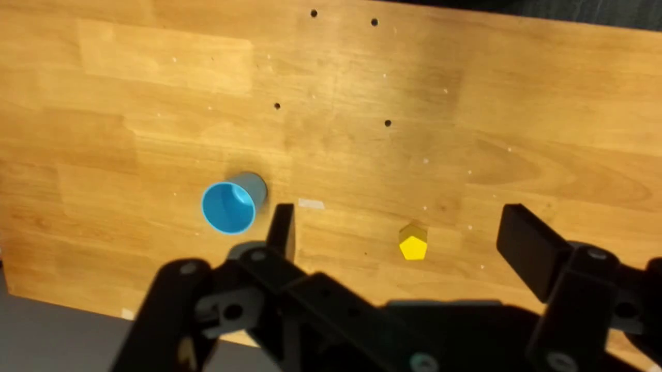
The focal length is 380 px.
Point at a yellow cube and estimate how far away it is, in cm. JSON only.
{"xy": [412, 234], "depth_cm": 54.4}
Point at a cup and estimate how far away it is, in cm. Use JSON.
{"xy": [233, 198], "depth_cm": 58.5}
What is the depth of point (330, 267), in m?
0.61
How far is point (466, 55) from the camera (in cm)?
46.4
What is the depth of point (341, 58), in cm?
50.0
